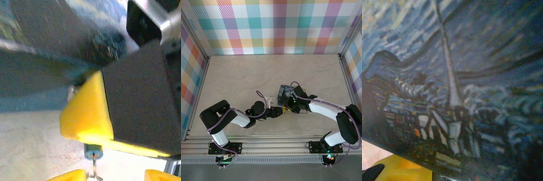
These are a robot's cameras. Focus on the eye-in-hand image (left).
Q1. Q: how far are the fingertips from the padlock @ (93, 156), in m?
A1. 0.026 meters

